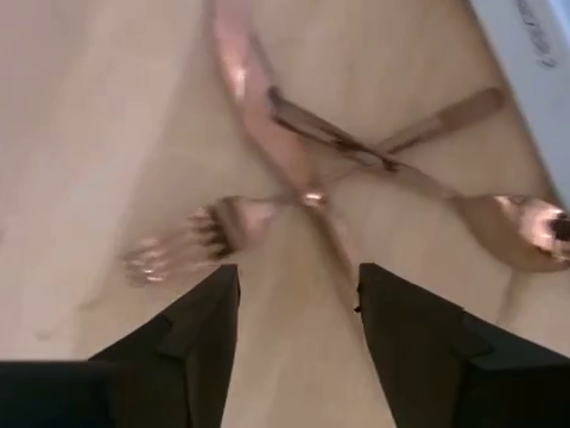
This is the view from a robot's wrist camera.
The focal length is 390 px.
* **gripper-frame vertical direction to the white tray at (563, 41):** up
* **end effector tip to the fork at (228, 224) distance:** 71 mm
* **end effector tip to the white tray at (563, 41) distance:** 141 mm
